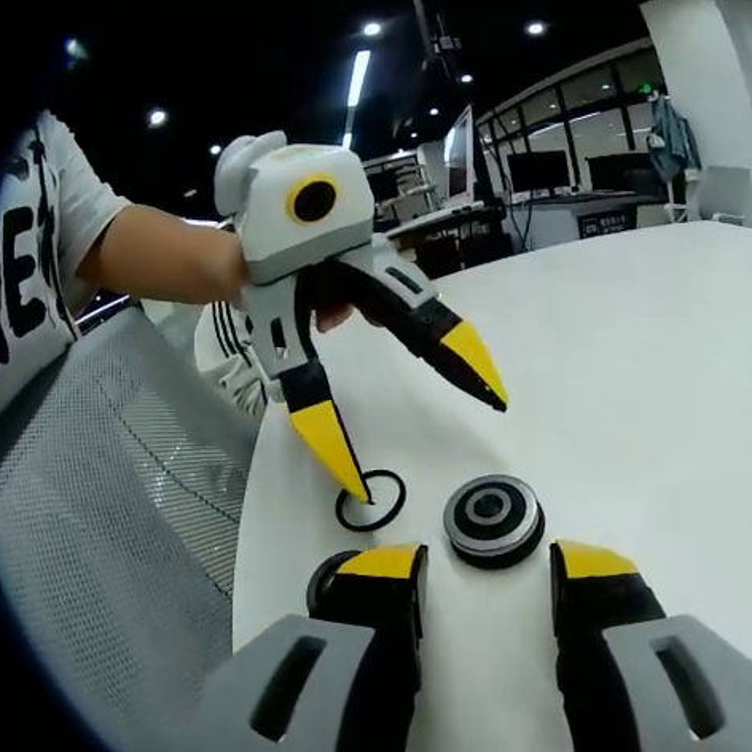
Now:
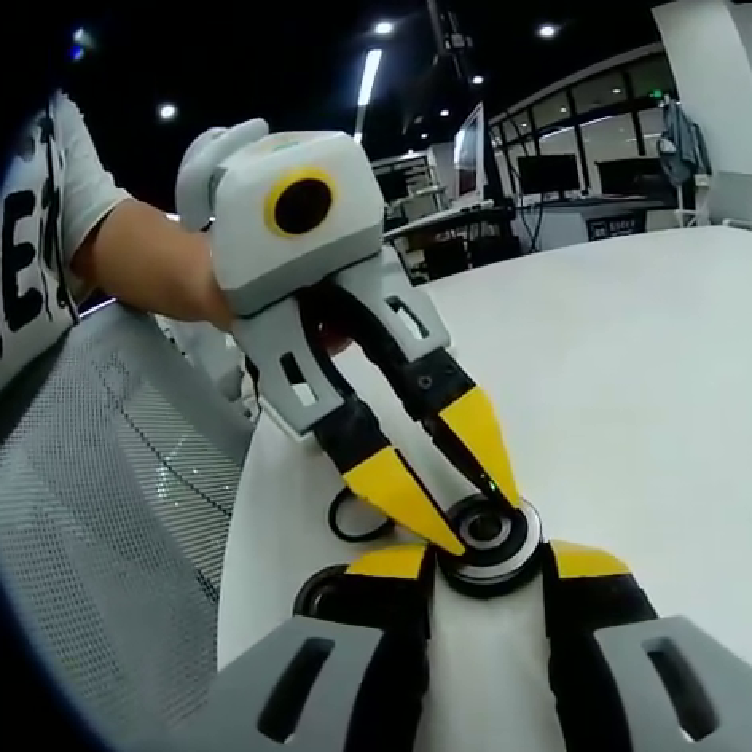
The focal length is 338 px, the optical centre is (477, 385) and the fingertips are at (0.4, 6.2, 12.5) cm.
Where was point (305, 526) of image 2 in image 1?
[313, 516]
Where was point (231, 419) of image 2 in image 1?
[236, 417]
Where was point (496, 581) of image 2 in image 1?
[497, 553]
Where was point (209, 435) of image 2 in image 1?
[209, 437]
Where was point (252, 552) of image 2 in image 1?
[263, 544]
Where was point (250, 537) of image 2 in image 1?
[261, 530]
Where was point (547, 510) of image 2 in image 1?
[550, 508]
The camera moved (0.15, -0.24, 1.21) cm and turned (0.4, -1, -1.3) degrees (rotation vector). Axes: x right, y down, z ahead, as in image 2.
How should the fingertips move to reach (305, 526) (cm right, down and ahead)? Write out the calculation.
Same point in image 1: (313, 516)
Lens distortion: too large to triangulate
Estimated depth ≈ 15.6 cm
Right of the camera ≈ -9.5 cm
Down from the camera ≈ 7.7 cm
From the fingertips = (right, down, depth) - fingertips = (-9.5, 7.7, 15.6) - (0.4, 6.2, 12.5) = (-9.9, 1.5, 3.1) cm
Would closing now pinch that exact spot? no
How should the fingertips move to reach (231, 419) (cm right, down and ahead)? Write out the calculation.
Same point in image 1: (236, 417)
Lens distortion: too large to triangulate
Estimated depth ≈ 25.5 cm
Right of the camera ≈ -23.1 cm
Down from the camera ≈ 3.2 cm
From the fingertips = (right, down, depth) - fingertips = (-23.1, 3.2, 25.5) - (0.4, 6.2, 12.5) = (-23.5, -3.0, 13.0) cm
Would closing now pinch that exact spot? no
